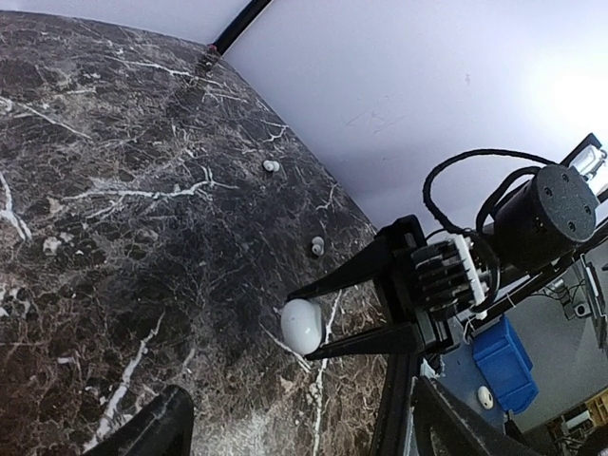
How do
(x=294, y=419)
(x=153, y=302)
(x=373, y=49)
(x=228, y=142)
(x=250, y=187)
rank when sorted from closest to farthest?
(x=153, y=302)
(x=294, y=419)
(x=250, y=187)
(x=228, y=142)
(x=373, y=49)

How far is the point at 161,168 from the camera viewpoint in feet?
1.058

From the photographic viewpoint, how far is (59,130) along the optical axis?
0.239 metres

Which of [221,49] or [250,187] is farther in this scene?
[221,49]

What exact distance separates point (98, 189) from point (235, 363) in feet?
0.612

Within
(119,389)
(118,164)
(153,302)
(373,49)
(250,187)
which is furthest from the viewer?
(373,49)

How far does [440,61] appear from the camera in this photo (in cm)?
62.8

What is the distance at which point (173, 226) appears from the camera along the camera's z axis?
289 millimetres

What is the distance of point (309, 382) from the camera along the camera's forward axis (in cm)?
29.0

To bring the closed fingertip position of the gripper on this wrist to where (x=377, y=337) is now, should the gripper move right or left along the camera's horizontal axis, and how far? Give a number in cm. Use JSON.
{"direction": "right", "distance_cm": 5.1}

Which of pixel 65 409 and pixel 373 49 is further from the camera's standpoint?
pixel 373 49

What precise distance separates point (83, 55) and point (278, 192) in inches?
13.68

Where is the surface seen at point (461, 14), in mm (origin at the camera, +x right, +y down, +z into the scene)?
(380, -495, 571)

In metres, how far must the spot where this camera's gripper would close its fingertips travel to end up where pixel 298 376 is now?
0.209

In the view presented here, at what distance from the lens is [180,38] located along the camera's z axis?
0.603 m

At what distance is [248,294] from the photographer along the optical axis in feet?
1.008

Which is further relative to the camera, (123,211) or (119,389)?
(123,211)

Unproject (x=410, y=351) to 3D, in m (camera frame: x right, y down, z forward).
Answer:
(0.075, 0.080, 0.196)

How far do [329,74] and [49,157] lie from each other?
66.6 cm

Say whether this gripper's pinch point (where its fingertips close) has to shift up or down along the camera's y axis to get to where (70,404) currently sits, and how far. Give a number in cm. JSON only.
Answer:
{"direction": "down", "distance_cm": 4.6}

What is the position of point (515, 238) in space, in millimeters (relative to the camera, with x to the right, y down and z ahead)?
(148, 6, 187)

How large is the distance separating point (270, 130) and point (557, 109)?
26.40 inches

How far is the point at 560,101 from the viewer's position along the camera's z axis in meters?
0.545

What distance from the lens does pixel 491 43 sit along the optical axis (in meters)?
0.569

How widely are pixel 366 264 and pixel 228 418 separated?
150mm

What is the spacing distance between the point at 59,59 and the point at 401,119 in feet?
2.230

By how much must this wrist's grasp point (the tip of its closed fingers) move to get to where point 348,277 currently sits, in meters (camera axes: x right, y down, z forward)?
(0.033, -0.021, 0.125)
